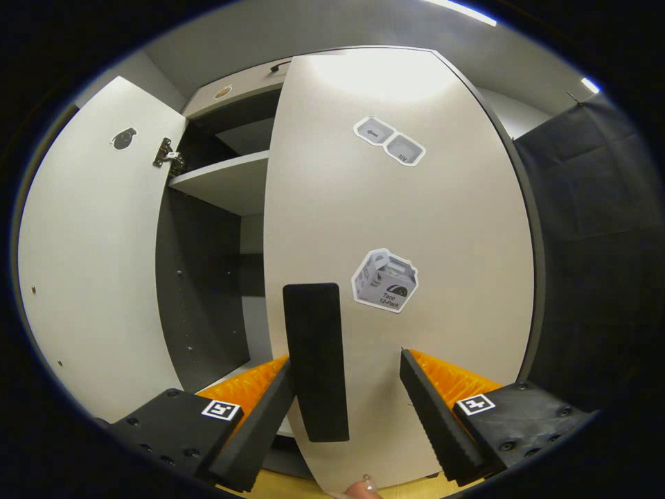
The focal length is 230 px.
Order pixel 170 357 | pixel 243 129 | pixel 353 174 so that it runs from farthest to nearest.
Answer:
pixel 243 129 → pixel 170 357 → pixel 353 174

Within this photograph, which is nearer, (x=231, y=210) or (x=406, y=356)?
(x=406, y=356)

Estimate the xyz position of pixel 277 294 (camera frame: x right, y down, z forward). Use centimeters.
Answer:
(-4.1, 3.8, 15.9)

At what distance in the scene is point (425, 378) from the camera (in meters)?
0.097

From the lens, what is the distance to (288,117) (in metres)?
0.183

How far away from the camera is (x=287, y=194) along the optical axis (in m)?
0.170

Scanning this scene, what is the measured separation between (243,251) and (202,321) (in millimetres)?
223

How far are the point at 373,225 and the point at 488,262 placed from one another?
0.104 meters

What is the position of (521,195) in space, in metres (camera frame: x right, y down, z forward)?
(0.187, -0.064, 0.155)

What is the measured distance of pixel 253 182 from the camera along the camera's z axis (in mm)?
344

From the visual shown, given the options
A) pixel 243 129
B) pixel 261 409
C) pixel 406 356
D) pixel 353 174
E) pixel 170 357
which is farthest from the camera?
pixel 243 129

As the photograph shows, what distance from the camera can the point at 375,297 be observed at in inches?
6.07

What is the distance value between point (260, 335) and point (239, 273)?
182 mm

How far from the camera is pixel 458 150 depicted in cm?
16.5

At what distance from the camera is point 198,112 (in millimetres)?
282

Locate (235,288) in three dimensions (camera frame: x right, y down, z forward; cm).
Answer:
(-23.3, 10.4, 48.4)

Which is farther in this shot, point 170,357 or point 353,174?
point 170,357

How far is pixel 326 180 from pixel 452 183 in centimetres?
10.7

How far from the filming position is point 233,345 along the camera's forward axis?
430 mm

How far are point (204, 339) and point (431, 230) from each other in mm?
432

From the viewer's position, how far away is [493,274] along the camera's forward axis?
5.84 inches

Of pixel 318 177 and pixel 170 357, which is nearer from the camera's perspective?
pixel 318 177

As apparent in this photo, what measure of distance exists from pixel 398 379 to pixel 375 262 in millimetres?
111
